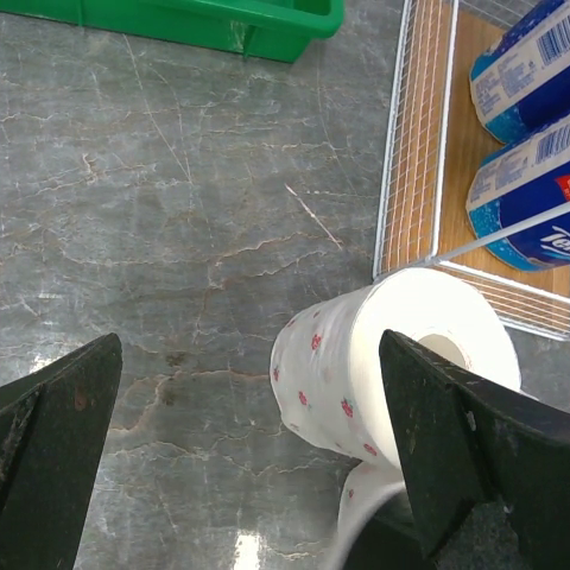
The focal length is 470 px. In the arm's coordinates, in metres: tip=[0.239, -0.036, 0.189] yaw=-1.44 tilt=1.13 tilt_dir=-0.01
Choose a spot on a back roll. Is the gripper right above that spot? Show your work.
Back roll: pixel (539, 59)
Going straight down, the gripper lands at: (178, 372)
Error right in the image ≈ 0.250 m
Error up in the image ≈ 0.228 m
Image right, in the arm's axes = (cos(yaw), sin(yaw)) = (cos(-1.44), sin(-1.44)) = (0.130, -0.991)
Image up, in the arm's axes = (-sin(yaw), cos(yaw)) = (0.991, 0.130)
Move = error right * image right + error up * image up = 0.250 * (0.130, -0.991) + 0.228 * (0.991, 0.130) = (0.258, -0.218) m
Goal = tip + move = (0.239, -0.036) + (0.258, -0.218) = (0.497, -0.254) m
Length of the move = sqrt(0.258^2 + (-0.218)^2) = 0.338 m
Lined up (within 0.02 m)? 0.338 >= 0.02, so no
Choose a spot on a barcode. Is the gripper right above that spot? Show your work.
Barcode: pixel (555, 143)
Going straight down, the gripper lands at: (178, 372)
Error right in the image ≈ 0.239 m
Error up in the image ≈ 0.152 m
Image right, in the arm's axes = (cos(yaw), sin(yaw)) = (cos(-1.44), sin(-1.44)) = (0.130, -0.991)
Image up, in the arm's axes = (-sin(yaw), cos(yaw)) = (0.991, 0.130)
Move = error right * image right + error up * image up = 0.239 * (0.130, -0.991) + 0.152 * (0.991, 0.130) = (0.182, -0.217) m
Goal = tip + move = (0.239, -0.036) + (0.182, -0.217) = (0.421, -0.253) m
Length of the move = sqrt(0.182^2 + (-0.217)^2) = 0.283 m
Lined up (within 0.02 m)? 0.283 >= 0.02, so no
